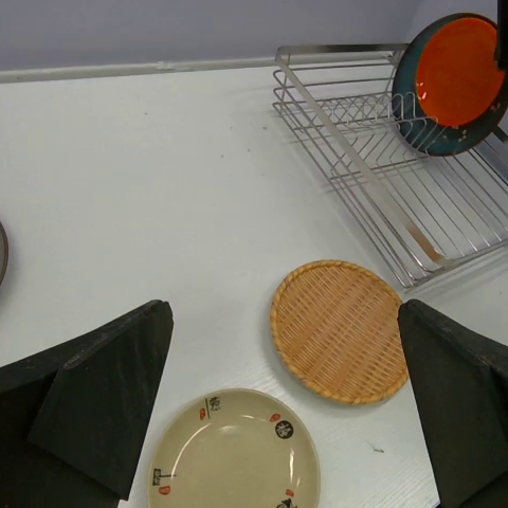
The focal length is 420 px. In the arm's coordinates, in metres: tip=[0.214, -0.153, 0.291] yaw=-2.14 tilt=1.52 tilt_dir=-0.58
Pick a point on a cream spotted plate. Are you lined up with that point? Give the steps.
Cream spotted plate: at (238, 450)
Spot straight below the gripper: (205, 458)
Error right in the picture ≈ 0.029 m
Error up in the picture ≈ 0.008 m
Picture right, in the arm's axes = (cos(yaw), sin(yaw)) = (cos(-2.14), sin(-2.14)) = (-0.539, -0.842)
Picture up, in the arm's axes = (-sin(yaw), cos(yaw)) = (0.842, -0.539)
Move = error right × picture right + error up × picture up = 0.029 × (-0.539, -0.842) + 0.008 × (0.842, -0.539) = (-0.009, -0.029) m
Target = tip + move = (0.214, -0.153) + (-0.009, -0.029) = (0.205, -0.182) m
Length of the move = √((-0.009)² + (-0.029)²) = 0.030 m
Lined up (within 0.02 m)? 0.030 ≥ 0.02, so no
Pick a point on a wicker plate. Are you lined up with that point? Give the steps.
Wicker plate: at (332, 311)
Spot straight below the gripper: (205, 458)
Error right in the picture ≈ 0.127 m
Error up in the picture ≈ 0.165 m
Picture right, in the arm's axes = (cos(yaw), sin(yaw)) = (cos(-2.14), sin(-2.14)) = (-0.539, -0.842)
Picture up, in the arm's axes = (-sin(yaw), cos(yaw)) = (0.842, -0.539)
Move = error right × picture right + error up × picture up = 0.127 × (-0.539, -0.842) + 0.165 × (0.842, -0.539) = (0.070, -0.196) m
Target = tip + move = (0.214, -0.153) + (0.070, -0.196) = (0.284, -0.349) m
Length of the move = √(0.070² + (-0.196)²) = 0.208 m
Lined up (within 0.02 m)? 0.208 ≥ 0.02, so no
